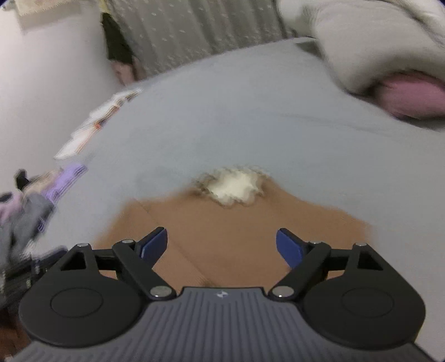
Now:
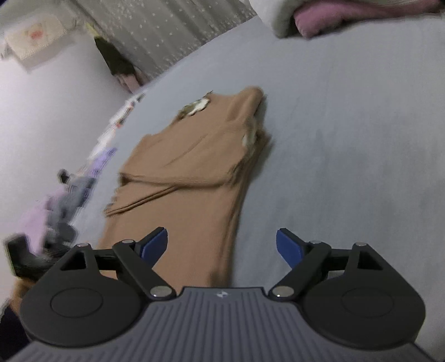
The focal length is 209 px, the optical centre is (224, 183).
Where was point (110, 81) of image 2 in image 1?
[104, 65]
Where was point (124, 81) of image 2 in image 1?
[119, 69]
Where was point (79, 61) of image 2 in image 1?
[80, 34]
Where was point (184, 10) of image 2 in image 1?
[205, 9]
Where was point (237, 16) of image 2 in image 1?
[258, 32]
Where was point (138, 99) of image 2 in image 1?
[128, 99]
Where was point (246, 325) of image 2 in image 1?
on the gripper
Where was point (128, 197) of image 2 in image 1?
hidden
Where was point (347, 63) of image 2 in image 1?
out of view
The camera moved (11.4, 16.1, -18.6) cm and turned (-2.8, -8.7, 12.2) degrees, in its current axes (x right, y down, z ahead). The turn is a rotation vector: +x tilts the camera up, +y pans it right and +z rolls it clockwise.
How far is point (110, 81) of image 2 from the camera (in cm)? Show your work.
Match in image 1: (104, 65)
Lens distortion: too large to triangulate
Depth ≈ 225.8 cm
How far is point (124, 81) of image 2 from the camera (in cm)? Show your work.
Match in image 1: (119, 69)
Lens distortion: too large to triangulate
Depth ≈ 226.1 cm
